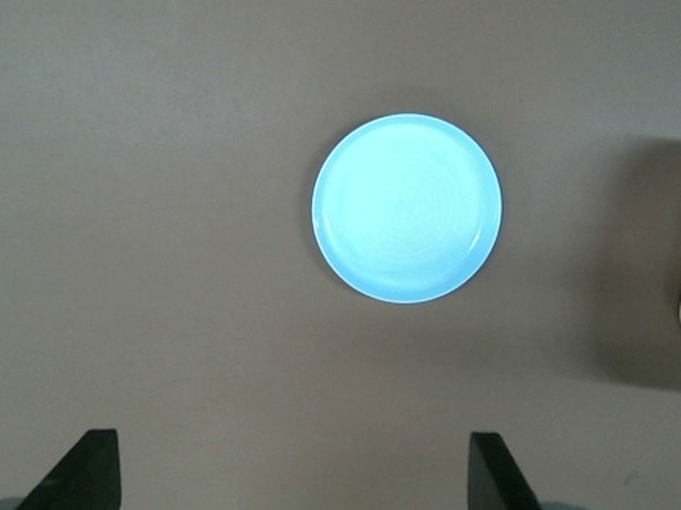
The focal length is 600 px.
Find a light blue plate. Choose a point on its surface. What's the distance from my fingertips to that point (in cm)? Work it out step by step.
Where the fingertips would meet: pixel (293, 465), depth: about 16.4 cm
Light blue plate: pixel (406, 196), depth: about 59.0 cm
Forward = object depth - fingertip depth = 59.0 - 16.4 = 42.6 cm
Right of the fingertips: about 8.5 cm
Down from the fingertips: about -10.6 cm
Total distance = sqrt(forward^2 + right^2 + down^2) = sqrt(42.6^2 + 8.5^2 + (-10.6)^2) = 44.7 cm
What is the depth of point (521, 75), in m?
0.582
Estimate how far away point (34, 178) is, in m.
0.588
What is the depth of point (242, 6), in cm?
57.0
